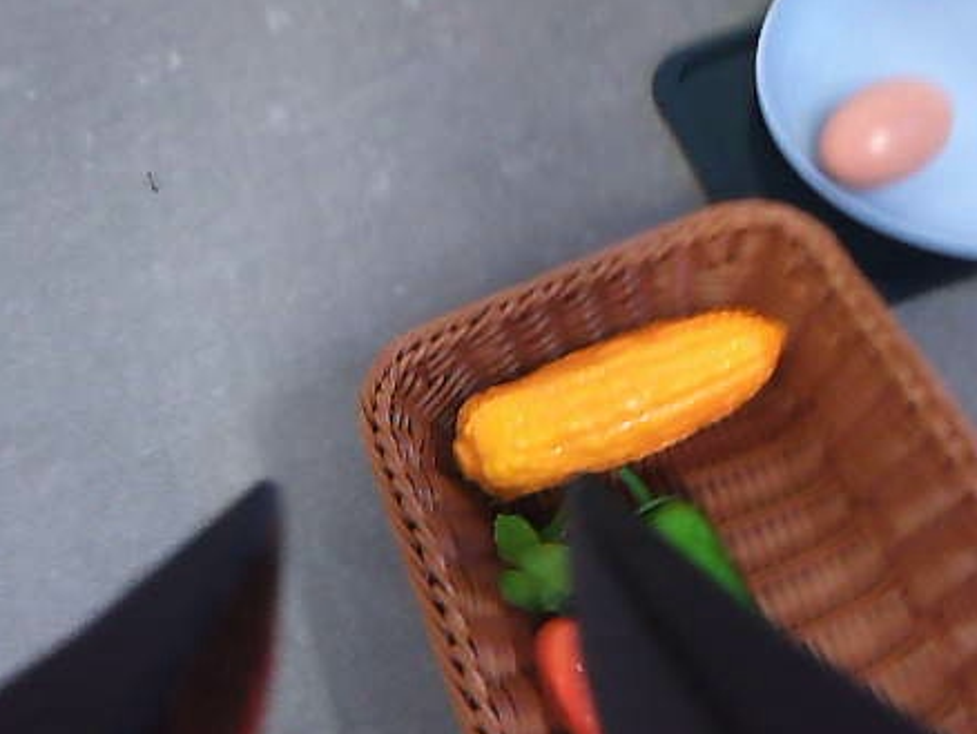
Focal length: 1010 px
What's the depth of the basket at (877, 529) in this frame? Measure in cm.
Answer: 38.5
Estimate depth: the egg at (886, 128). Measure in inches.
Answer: 17.7
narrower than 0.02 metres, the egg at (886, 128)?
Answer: Nope
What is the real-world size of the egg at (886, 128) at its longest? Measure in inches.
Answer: 2.6
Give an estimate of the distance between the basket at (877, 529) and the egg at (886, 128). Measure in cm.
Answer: 17.5
